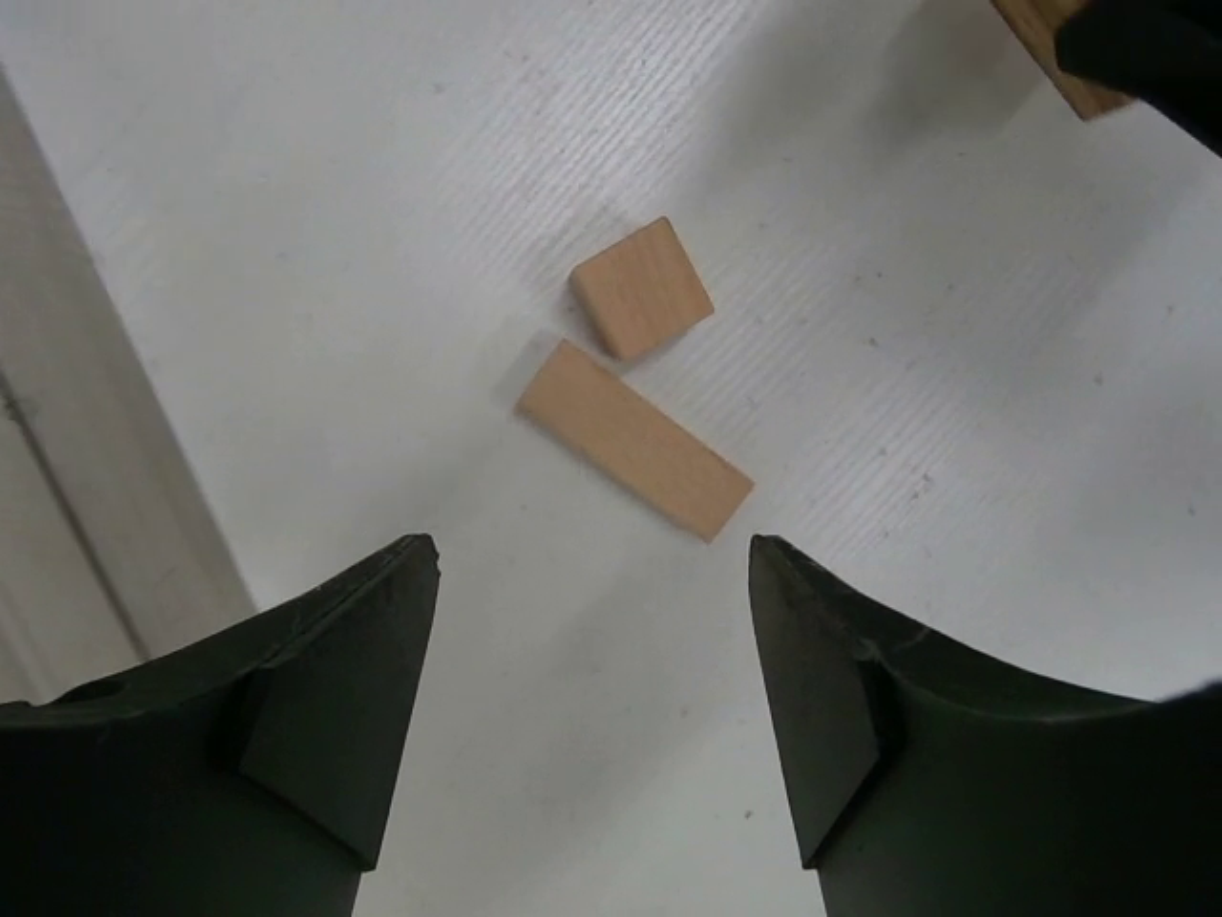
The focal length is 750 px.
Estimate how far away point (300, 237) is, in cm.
22.0
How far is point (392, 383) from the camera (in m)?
0.231
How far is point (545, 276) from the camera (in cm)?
22.9
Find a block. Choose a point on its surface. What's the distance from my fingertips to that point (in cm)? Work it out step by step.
Where the fingertips would meet: at (586, 550), depth ≈ 14.9 cm
Block: at (575, 400), depth ≈ 22.3 cm
Ahead = object depth - fingertip depth = 22.3 - 14.9 = 7.4 cm
Right of the fingertips ≈ -0.6 cm
Down from the fingertips ≈ -3.7 cm
Distance = √(ahead² + right² + down²) = √(7.4² + (-0.6)² + (-3.7)²) = 8.3 cm
